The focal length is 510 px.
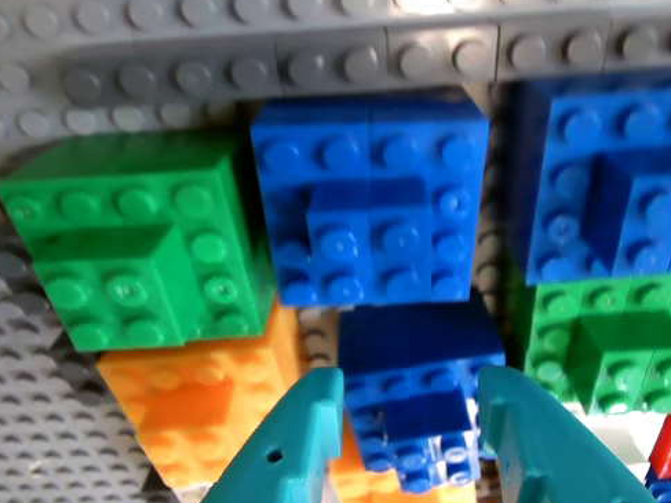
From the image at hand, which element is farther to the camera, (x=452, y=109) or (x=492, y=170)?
(x=492, y=170)

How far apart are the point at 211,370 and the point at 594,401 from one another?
0.063 meters

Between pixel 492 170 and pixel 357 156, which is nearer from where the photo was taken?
pixel 357 156

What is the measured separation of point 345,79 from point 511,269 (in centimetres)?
4.8

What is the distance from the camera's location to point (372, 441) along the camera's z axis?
97 millimetres

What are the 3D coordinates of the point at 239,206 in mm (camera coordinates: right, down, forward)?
(-14, -7, 76)

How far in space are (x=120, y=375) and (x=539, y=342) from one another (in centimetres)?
7.1

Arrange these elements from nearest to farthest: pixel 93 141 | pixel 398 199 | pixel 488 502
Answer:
pixel 398 199, pixel 93 141, pixel 488 502

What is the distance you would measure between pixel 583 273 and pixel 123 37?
77mm

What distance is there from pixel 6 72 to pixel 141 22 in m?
0.023

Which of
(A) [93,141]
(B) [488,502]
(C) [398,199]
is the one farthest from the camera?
(B) [488,502]

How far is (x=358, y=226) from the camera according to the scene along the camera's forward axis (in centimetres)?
6.3

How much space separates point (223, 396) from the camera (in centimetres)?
8.7

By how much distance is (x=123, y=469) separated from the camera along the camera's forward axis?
143mm

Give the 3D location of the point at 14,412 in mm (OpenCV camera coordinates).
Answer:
(-79, 40, 129)

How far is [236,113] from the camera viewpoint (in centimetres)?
8.6

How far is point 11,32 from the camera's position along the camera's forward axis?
8.1cm

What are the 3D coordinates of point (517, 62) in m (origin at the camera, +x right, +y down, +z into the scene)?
(0.025, -0.025, 0.072)

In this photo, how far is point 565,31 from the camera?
7.1 centimetres

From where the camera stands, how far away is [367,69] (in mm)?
71

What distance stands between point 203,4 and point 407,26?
0.095ft

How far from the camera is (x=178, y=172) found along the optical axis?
0.069m
